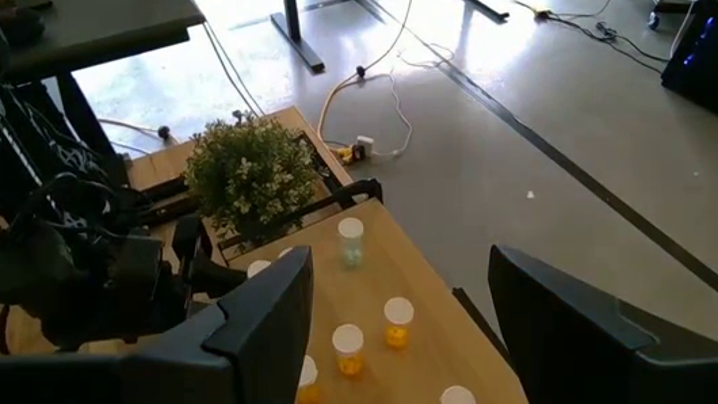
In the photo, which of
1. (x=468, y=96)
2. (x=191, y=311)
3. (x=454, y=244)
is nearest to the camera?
(x=191, y=311)

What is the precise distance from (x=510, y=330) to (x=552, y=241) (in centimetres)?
179.0

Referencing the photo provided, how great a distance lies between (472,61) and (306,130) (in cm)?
208.7

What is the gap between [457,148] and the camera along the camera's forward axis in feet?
6.894

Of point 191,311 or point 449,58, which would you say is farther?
point 449,58

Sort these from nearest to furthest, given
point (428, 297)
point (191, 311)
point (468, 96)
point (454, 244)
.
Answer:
point (191, 311) → point (428, 297) → point (454, 244) → point (468, 96)

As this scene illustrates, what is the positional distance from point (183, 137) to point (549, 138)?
5.922 ft

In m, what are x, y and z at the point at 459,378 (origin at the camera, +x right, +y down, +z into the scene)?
(0.095, 0.166, 0.417)

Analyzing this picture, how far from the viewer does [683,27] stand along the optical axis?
105.22 inches

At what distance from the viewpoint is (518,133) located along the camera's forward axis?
216.9 cm

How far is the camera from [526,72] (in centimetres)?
252.0

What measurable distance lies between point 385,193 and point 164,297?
4.999 feet

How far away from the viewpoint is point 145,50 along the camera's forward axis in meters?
0.912

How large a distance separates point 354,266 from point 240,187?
6.90 inches

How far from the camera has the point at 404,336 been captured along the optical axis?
42.1 centimetres

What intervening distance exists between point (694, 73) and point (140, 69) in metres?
3.103

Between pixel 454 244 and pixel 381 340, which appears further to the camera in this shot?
pixel 454 244

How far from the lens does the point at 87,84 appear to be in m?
2.488

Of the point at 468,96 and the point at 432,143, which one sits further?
the point at 468,96

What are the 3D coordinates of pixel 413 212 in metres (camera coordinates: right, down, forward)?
(0.230, 0.041, 1.838)

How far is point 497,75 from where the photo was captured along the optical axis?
2505 millimetres

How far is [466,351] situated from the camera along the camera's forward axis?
1.425 ft

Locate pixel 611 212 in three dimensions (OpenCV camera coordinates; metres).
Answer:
(1.059, 0.042, 1.817)
